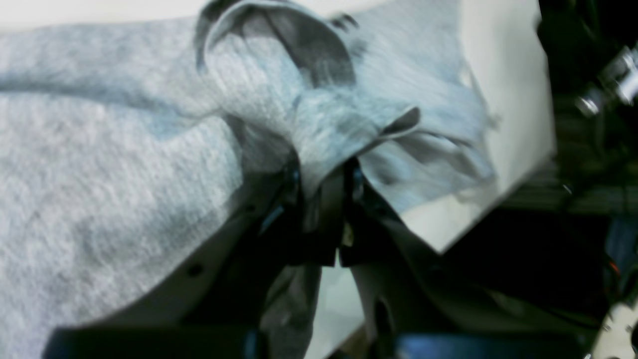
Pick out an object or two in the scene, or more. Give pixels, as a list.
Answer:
- T-shirt (124, 164)

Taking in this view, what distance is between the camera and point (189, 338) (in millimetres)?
38
